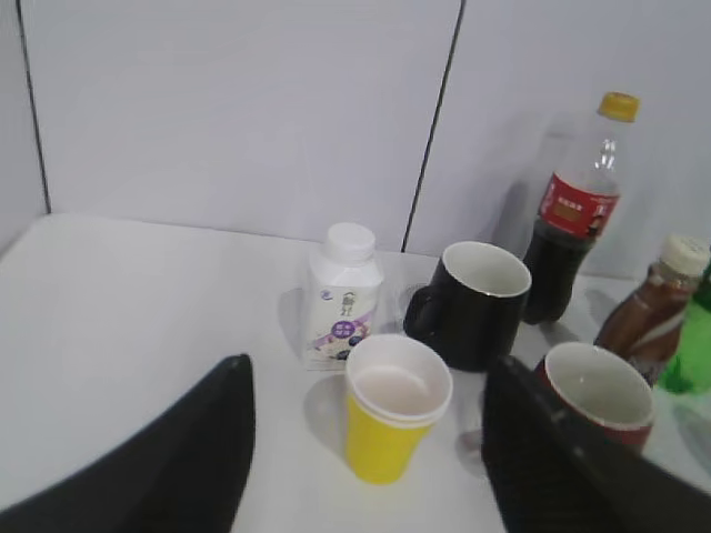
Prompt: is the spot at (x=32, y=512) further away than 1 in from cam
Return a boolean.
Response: True

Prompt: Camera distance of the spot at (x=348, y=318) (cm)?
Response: 43.8 cm

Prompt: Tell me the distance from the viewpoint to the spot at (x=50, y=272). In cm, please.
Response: 51.6 cm

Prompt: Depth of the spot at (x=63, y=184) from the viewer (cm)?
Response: 59.1 cm

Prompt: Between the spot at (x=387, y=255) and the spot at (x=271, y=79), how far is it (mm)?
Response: 235 mm

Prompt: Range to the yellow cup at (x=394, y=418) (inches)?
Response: 13.2 in

